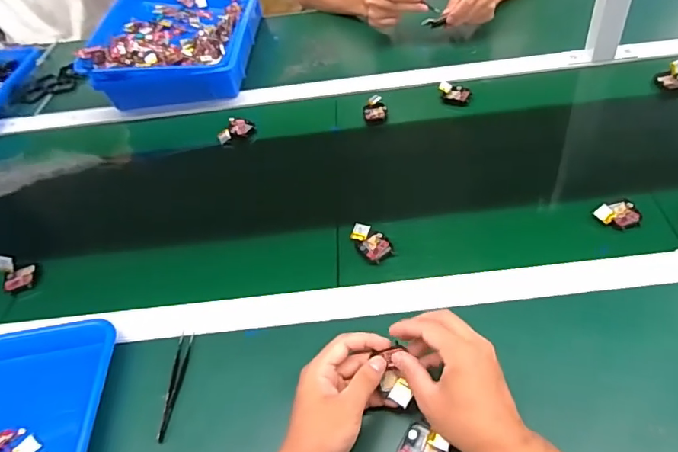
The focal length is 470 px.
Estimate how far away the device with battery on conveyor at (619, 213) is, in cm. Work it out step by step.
Edges: (596, 220), (640, 212)
Physical span ≈ 5.5 cm
Span in the image = √((640 − 596)² + (220 − 212)²) = 45 px
Distance from the camera = focal length × physical span / span in the image = 470 × 5.5 / 45 = 57.4 cm
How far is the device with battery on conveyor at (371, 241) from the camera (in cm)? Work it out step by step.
Edges: (353, 225), (391, 256)
Physical span ≈ 6.0 cm
Span in the image = √((391 − 353)² + (256 − 225)²) = 49 px
Distance from the camera = focal length × physical span / span in the image = 470 × 6.0 / 49 = 57.6 cm
